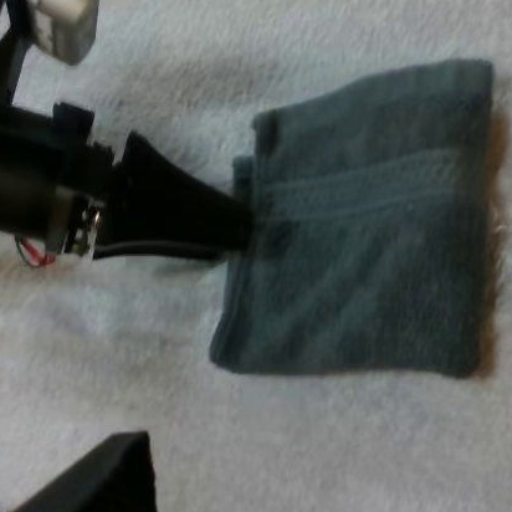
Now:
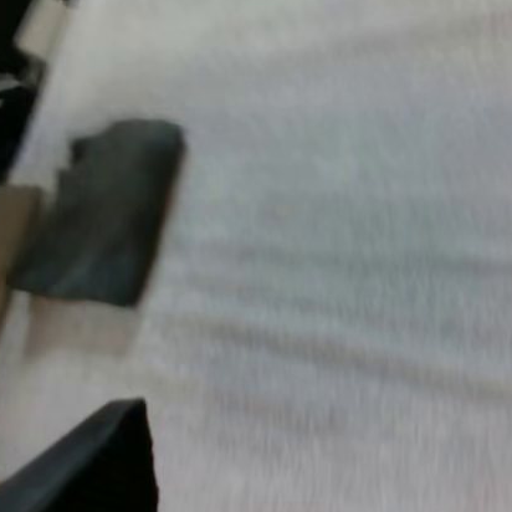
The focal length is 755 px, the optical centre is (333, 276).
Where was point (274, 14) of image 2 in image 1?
out of view
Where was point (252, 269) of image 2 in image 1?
hidden
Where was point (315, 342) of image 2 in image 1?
hidden
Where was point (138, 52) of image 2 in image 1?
out of view
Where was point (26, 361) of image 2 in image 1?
out of view
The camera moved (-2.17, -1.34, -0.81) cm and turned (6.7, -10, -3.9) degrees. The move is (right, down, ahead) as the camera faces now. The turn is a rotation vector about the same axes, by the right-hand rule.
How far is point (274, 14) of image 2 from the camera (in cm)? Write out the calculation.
Same point in image 1: out of view, so can't triangulate
Estimated depth ≈ 63.3 cm
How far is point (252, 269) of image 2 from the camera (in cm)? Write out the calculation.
Same point in image 1: hidden, so can't triangulate
Estimated depth ≈ 54.1 cm
